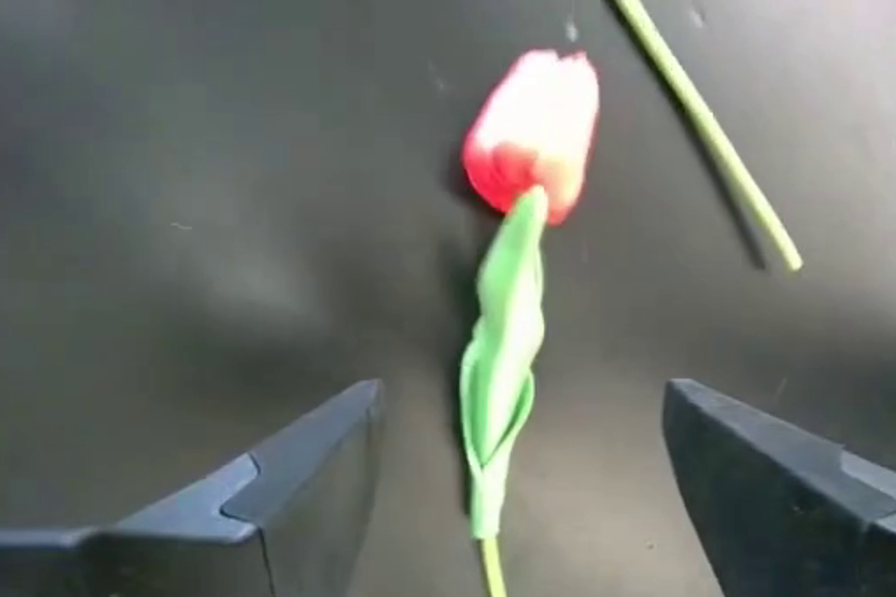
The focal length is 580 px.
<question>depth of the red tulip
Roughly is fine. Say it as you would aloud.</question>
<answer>One hundred sixty-one millimetres.</answer>
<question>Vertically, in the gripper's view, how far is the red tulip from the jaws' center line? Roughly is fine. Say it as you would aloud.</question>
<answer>Up by forty-seven millimetres.</answer>
